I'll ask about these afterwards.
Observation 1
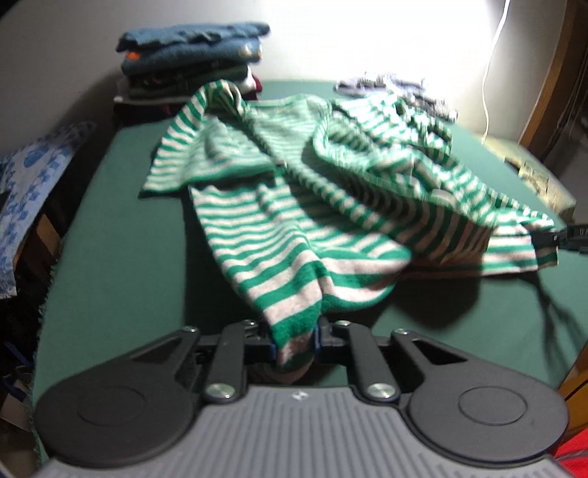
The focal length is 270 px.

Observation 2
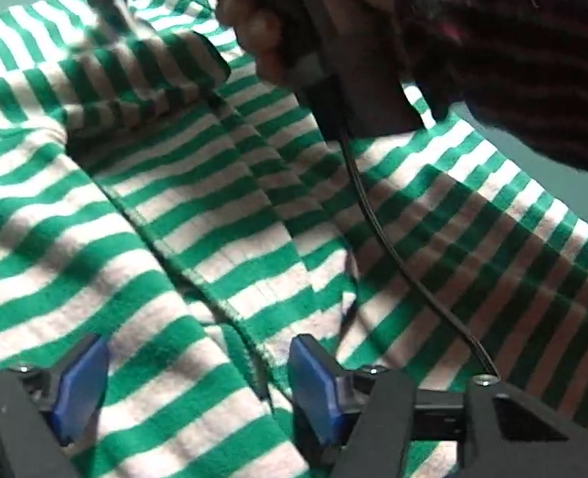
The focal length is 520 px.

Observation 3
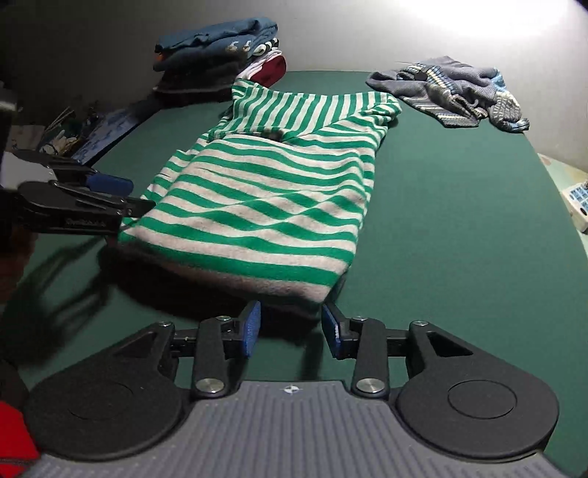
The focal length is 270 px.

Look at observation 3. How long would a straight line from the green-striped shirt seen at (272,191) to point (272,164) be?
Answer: Estimated: 33 mm.
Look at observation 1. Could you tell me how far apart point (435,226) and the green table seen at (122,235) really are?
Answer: roughly 277 mm
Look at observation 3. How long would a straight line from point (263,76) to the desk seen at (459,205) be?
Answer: Best guess: 455 mm.
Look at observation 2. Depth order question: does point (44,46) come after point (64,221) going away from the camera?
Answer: yep
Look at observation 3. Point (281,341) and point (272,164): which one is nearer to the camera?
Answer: Point (281,341) is closer to the camera.
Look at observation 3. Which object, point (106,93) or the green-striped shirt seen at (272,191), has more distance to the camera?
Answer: Point (106,93) sits farther back.
